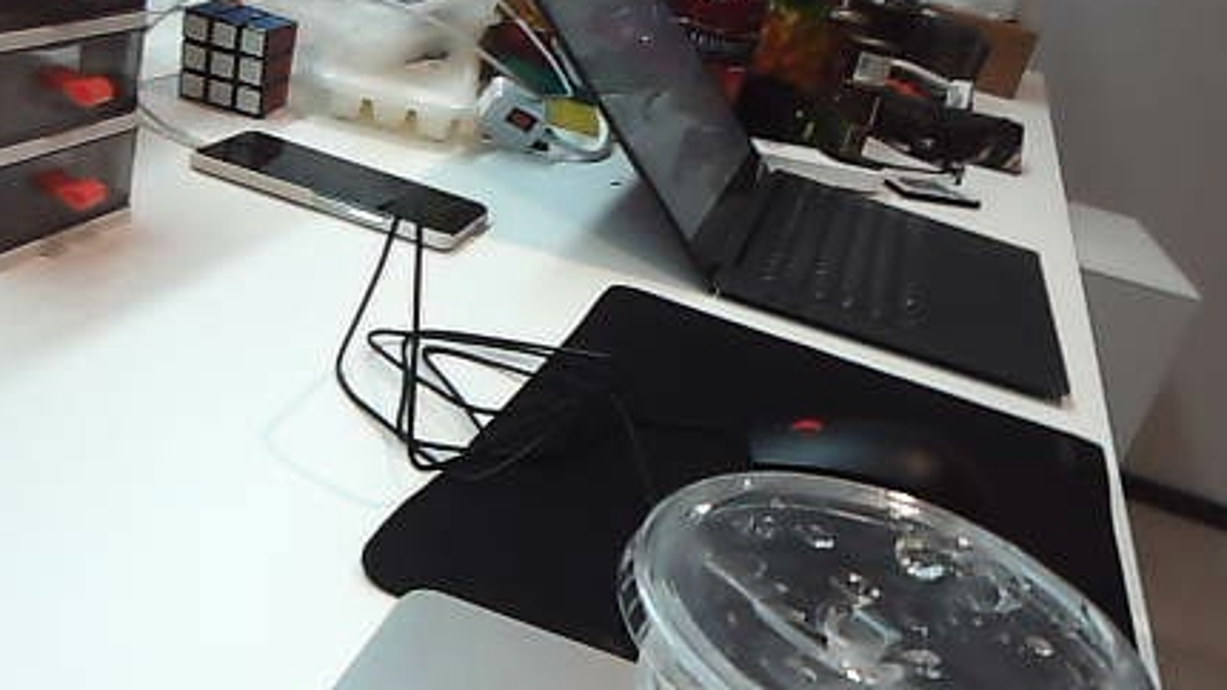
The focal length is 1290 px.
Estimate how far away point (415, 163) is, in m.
0.86
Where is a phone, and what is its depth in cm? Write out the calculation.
Location: (258, 161)
Opposite edges: (213, 145), (476, 231)
Size in the image = √((476 − 213)² + (231 − 145)²) = 277 px
Real size ≈ 16.3 cm
Distance from the camera = focal length × real size / size in the image = 1290 × 16.3 / 277 = 75.9 cm
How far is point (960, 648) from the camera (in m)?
0.22
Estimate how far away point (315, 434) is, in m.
0.52
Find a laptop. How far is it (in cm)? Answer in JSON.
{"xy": [797, 246], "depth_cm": 86.0}
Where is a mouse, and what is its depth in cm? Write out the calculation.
Location: (834, 446)
Opposite edges: (752, 427), (975, 479)
Size in the image = √((975 − 752)² + (479 − 427)²) = 229 px
Real size ≈ 10.0 cm
Distance from the camera = focal length × real size / size in the image = 1290 × 10.0 / 229 = 56.3 cm
